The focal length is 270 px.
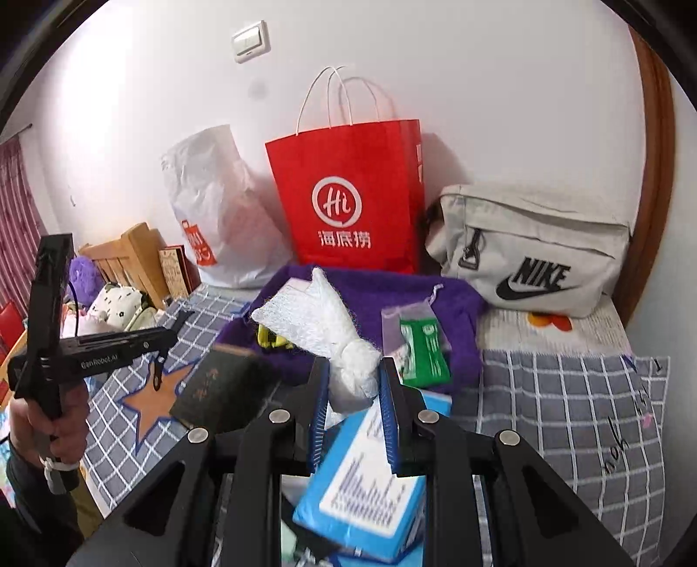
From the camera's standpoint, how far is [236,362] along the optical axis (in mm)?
296

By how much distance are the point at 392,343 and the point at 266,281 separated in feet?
0.940

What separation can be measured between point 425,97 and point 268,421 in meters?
0.490

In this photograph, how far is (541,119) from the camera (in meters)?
0.295

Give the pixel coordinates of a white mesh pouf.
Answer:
(322, 322)

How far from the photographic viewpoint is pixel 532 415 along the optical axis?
9.41 inches

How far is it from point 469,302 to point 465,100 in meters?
0.337

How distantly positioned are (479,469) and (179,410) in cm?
31.0

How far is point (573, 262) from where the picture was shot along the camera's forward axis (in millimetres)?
293

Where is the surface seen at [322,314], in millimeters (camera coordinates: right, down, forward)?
(-17, 9, 141)

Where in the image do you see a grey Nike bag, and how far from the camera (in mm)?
[531, 253], 317 mm

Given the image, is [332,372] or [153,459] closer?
[332,372]

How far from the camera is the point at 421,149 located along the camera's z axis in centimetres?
39.4

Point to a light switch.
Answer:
[249,42]

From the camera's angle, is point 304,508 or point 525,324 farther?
point 525,324

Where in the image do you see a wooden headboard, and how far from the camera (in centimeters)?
[130, 257], 77.4 centimeters

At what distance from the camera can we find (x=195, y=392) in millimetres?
262

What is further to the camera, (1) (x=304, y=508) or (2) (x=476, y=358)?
(2) (x=476, y=358)

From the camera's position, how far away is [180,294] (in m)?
0.863

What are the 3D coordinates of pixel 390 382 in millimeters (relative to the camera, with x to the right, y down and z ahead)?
(14, 33, 98)

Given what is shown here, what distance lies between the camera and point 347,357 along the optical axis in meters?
0.116
